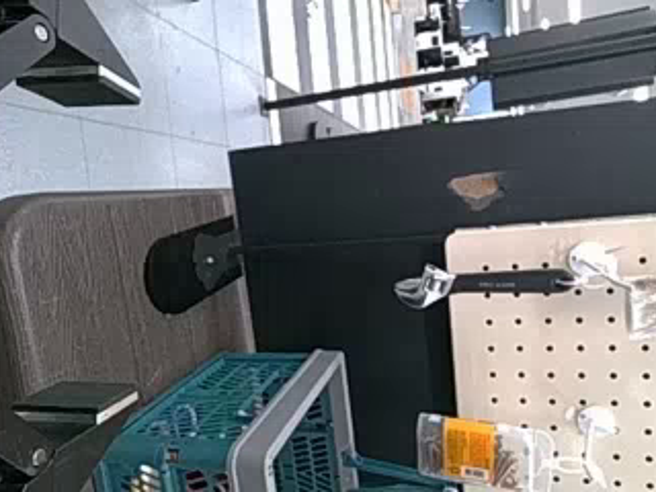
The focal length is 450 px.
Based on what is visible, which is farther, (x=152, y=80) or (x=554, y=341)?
(x=152, y=80)

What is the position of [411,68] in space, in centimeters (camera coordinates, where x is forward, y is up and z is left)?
(486.0, 196.5, -92.1)

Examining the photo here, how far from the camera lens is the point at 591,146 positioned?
463mm

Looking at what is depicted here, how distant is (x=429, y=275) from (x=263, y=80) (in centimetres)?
238.4

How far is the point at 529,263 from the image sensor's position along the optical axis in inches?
17.53

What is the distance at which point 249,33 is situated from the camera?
2361 millimetres

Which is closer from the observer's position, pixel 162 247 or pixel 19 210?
pixel 19 210

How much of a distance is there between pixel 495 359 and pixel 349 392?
0.196 metres

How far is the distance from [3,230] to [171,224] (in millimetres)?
170

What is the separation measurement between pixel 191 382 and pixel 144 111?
53.43 inches

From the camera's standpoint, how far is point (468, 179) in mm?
506

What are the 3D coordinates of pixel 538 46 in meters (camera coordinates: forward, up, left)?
(1.831, 0.847, -0.889)

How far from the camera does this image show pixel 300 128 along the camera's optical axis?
9.974 feet

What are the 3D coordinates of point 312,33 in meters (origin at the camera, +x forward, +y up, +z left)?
(3.101, 1.491, 0.106)

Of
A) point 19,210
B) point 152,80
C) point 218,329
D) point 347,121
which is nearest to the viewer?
point 19,210

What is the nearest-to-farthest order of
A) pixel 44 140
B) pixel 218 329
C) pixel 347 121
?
pixel 218 329 → pixel 44 140 → pixel 347 121

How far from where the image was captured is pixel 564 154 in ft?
1.548

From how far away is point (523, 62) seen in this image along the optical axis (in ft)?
5.700

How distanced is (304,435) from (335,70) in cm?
339.7

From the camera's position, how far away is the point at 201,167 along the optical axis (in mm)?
1886

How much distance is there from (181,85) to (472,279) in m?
1.711

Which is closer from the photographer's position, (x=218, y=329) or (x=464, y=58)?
(x=218, y=329)

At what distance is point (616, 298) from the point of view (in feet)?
1.391
